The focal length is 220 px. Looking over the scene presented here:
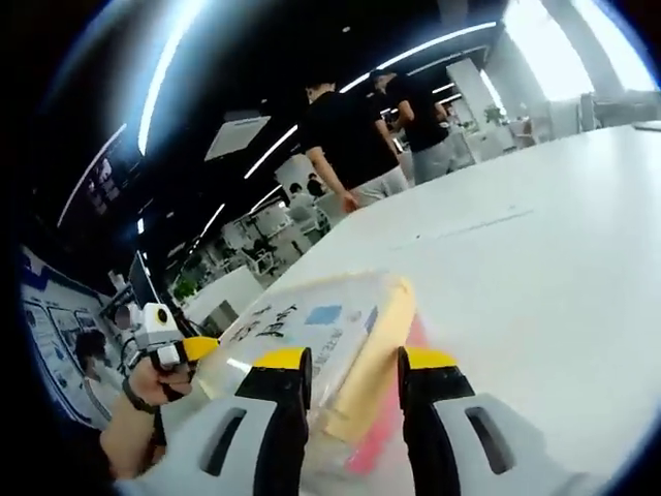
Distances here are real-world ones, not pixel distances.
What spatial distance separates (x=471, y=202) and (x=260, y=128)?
333.8 cm

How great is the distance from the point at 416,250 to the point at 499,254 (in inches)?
6.55

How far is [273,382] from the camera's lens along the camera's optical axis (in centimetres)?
7.2

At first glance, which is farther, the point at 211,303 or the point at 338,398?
the point at 211,303

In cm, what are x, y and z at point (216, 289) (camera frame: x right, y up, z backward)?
(-122.2, -34.8, -169.7)

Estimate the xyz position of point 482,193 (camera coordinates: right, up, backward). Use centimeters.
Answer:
(32.9, 14.4, -46.1)

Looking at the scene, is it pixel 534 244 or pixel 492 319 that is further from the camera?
pixel 534 244

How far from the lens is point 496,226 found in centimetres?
30.6

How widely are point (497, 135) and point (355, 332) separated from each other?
327.3 centimetres

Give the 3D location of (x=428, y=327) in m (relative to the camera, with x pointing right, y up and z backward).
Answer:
(0.084, -0.082, -0.217)

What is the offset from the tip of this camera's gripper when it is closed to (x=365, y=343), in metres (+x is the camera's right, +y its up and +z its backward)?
(-0.003, 0.005, 0.015)

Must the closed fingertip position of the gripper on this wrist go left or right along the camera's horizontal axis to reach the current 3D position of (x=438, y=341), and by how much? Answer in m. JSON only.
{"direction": "right", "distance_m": 0.075}

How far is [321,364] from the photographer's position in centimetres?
11.4

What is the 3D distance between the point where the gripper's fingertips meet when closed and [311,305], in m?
0.07

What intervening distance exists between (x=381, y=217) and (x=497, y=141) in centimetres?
274.1

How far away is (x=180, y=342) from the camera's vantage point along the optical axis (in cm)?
19.3

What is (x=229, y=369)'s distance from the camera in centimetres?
16.0

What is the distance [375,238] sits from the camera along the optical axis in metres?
0.58

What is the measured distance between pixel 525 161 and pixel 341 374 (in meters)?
0.78

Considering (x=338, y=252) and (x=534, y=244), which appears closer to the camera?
(x=534, y=244)

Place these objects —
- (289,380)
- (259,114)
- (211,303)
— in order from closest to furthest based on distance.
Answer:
(289,380), (211,303), (259,114)

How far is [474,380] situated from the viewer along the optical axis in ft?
0.43

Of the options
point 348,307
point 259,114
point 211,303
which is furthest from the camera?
point 259,114

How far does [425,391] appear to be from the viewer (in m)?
0.07

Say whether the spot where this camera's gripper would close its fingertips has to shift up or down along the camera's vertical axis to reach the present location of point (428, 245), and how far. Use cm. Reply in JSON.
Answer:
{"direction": "up", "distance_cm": 6.7}

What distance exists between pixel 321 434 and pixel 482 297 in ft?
0.68

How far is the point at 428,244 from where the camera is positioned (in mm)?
392
